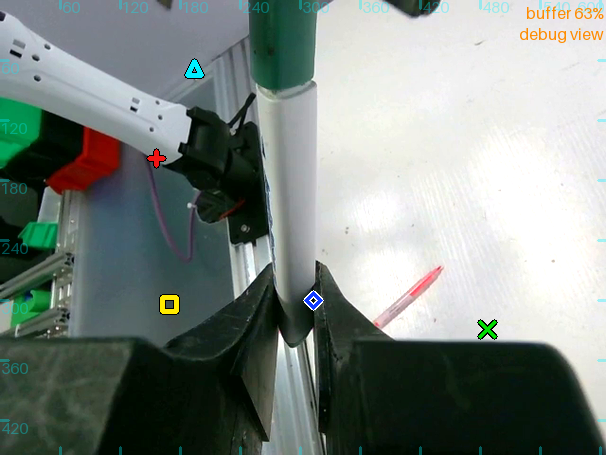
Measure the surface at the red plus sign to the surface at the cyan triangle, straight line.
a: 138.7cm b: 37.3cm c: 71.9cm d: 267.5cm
b

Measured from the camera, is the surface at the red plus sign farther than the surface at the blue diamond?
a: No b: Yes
b

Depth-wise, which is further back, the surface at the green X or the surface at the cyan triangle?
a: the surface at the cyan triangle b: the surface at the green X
a

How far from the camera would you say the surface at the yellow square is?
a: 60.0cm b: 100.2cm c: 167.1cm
a

